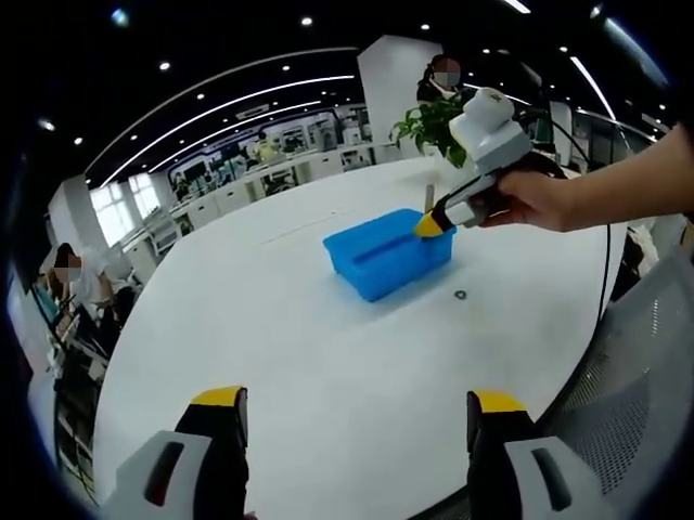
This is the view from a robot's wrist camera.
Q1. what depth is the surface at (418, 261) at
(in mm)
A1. 296 mm

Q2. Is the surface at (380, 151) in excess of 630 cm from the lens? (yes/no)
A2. No

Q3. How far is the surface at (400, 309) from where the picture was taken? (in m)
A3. 0.273 m

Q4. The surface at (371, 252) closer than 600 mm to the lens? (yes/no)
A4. Yes

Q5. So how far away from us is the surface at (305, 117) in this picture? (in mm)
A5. 4283 mm

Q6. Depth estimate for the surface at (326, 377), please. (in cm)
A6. 21.5 cm

